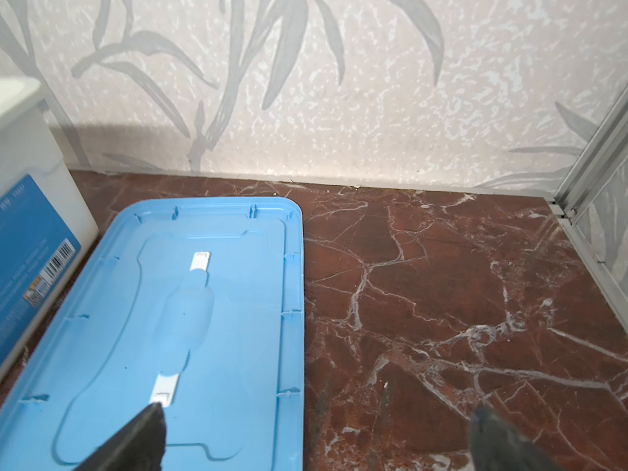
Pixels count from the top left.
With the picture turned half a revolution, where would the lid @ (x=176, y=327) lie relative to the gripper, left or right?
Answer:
Right.
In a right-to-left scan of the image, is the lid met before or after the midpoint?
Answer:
After.
